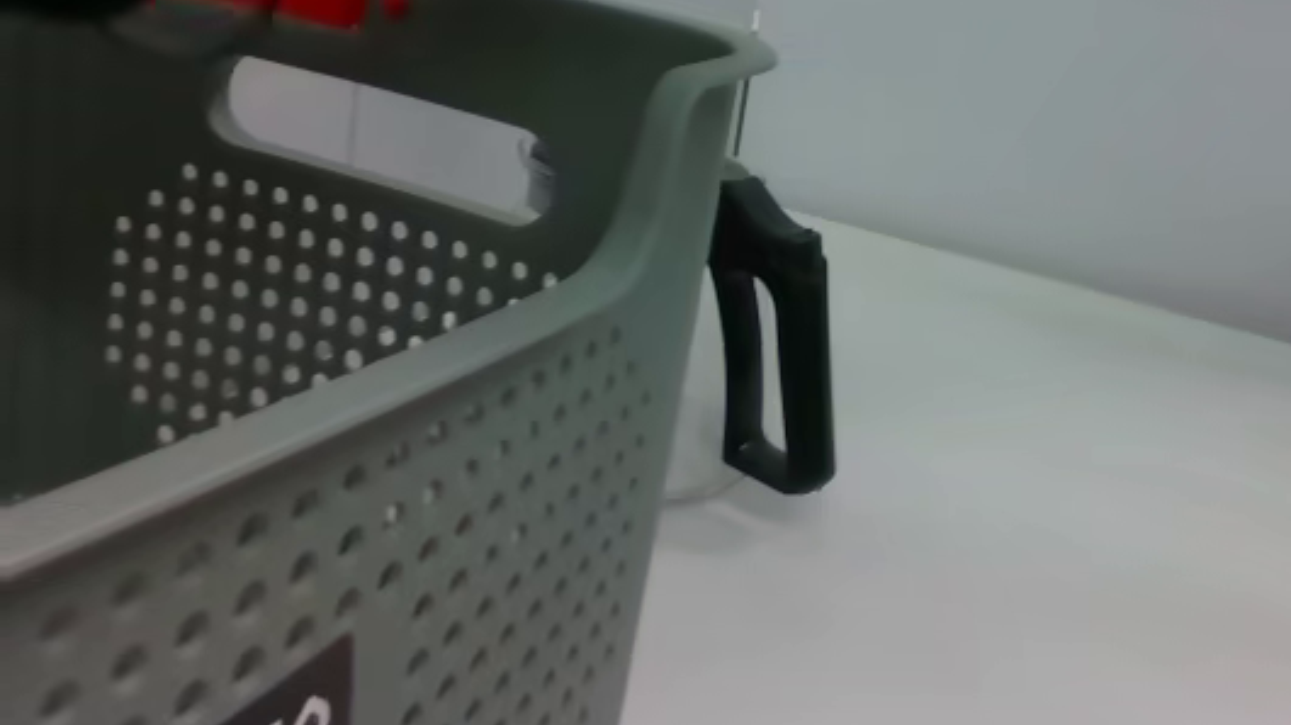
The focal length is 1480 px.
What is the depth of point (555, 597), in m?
0.29
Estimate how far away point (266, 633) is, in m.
0.21
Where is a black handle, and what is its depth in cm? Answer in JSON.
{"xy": [759, 246], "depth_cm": 49.0}
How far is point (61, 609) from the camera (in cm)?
17.1
